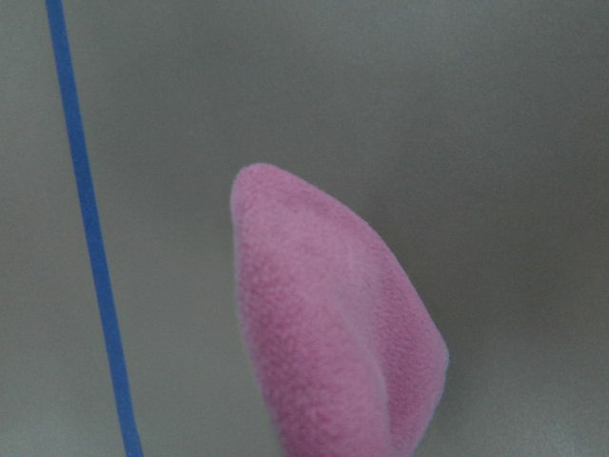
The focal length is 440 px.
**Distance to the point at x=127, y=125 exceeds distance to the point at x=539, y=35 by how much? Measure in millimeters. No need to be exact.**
39 millimetres

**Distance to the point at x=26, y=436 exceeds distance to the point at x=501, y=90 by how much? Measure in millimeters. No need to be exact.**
58 millimetres

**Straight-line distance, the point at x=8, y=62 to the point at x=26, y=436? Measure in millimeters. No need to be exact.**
222 millimetres

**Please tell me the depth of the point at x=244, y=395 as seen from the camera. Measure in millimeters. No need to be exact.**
238 millimetres

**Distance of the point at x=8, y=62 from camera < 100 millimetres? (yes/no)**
no

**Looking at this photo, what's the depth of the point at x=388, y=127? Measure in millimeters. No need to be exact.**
216 millimetres

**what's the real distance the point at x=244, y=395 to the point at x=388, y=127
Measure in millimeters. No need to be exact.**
160 millimetres

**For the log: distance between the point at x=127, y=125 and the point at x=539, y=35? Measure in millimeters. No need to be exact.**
212 millimetres

